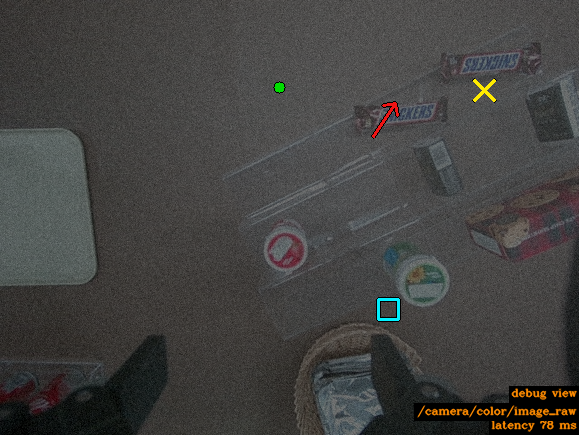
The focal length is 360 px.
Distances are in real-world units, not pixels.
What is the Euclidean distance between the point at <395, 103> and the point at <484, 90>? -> Around 13.4 cm
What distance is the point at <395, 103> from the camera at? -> Around 55.0 cm
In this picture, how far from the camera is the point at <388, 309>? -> Around 60.9 cm
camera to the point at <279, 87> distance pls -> Around 55.3 cm
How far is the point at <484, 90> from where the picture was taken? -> Around 54.7 cm
